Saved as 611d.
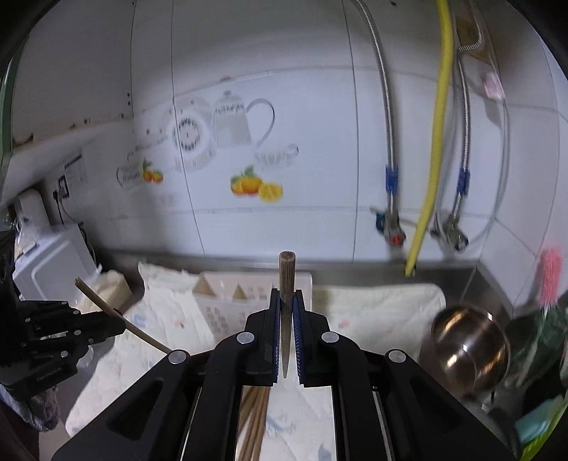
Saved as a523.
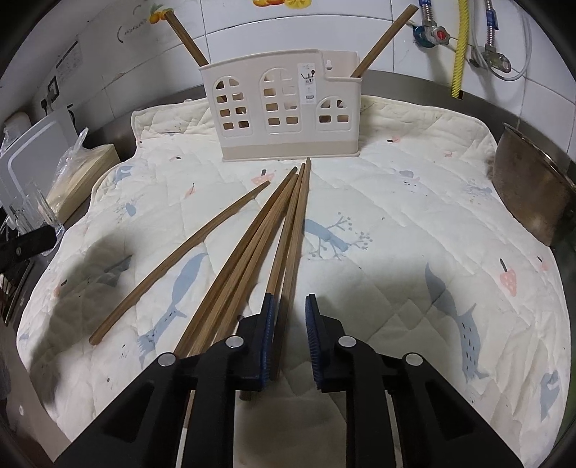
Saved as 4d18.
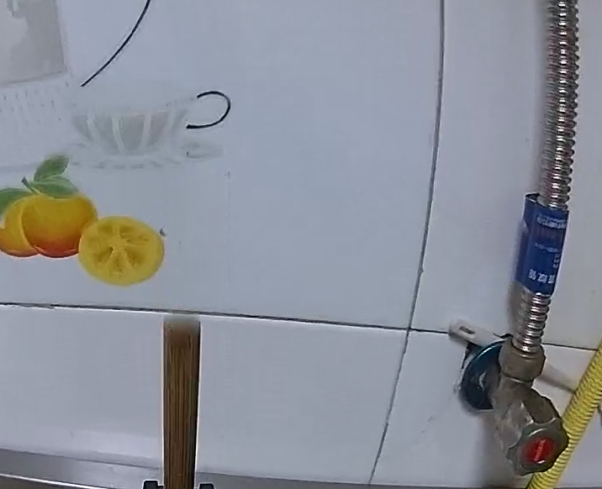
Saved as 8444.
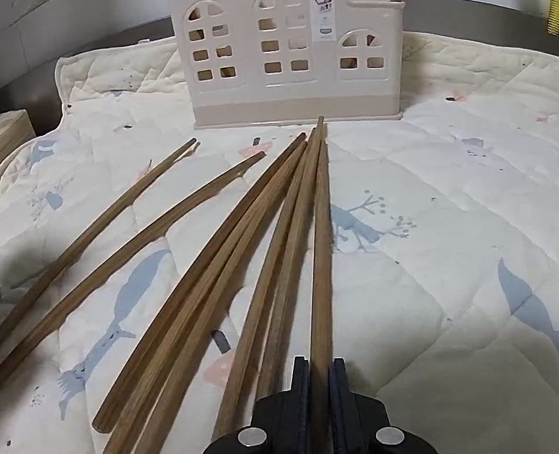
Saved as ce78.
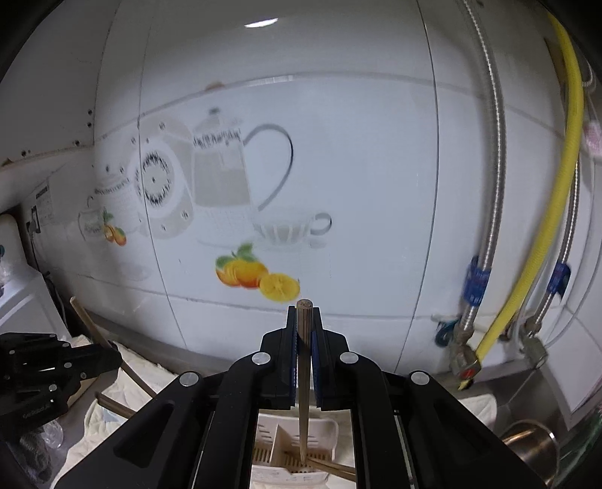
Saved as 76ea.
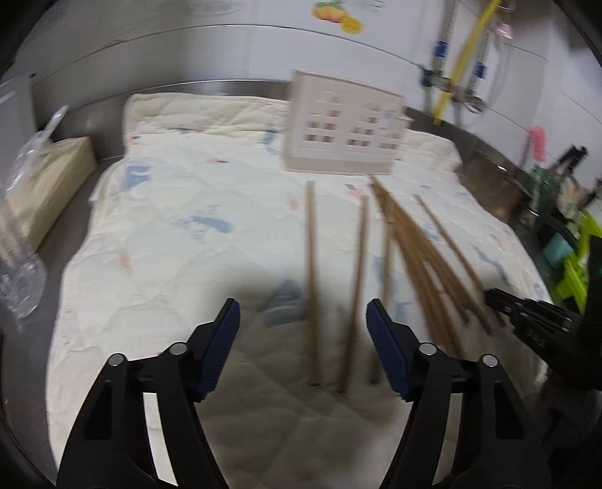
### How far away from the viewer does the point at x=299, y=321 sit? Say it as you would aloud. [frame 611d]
ten centimetres

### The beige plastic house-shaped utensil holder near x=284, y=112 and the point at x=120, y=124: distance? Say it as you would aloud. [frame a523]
forty-seven centimetres

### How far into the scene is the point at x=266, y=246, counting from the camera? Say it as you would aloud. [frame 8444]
eighteen centimetres

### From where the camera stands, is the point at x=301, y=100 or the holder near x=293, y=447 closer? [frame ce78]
the point at x=301, y=100

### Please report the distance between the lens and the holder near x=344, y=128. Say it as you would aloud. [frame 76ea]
twenty-eight centimetres

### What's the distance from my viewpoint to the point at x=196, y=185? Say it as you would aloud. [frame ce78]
twenty-two centimetres

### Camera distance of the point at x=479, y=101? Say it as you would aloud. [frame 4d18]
twenty-four centimetres

